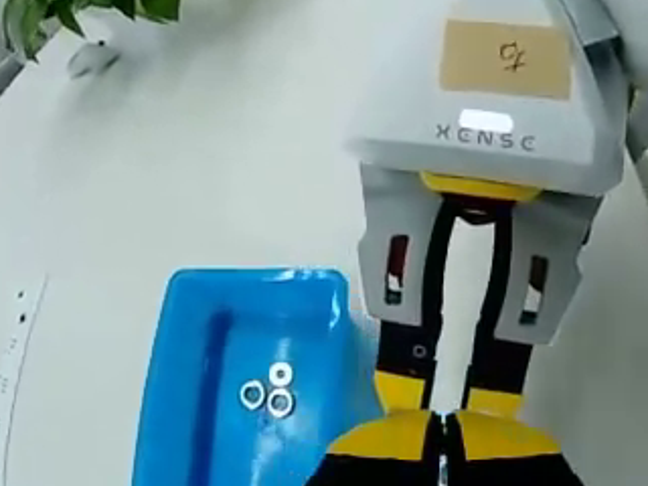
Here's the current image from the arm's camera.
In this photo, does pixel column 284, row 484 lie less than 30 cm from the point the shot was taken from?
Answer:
Yes.
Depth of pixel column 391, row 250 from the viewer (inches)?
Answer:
Approximately 6.1 in.
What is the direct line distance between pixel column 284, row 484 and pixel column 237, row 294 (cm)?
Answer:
Roughly 12.4 cm.
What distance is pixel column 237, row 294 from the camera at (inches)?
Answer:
Depth: 11.0 in.
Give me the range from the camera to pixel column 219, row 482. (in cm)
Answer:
Depth: 24.1 cm.
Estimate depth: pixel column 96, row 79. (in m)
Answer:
0.617 m or so.
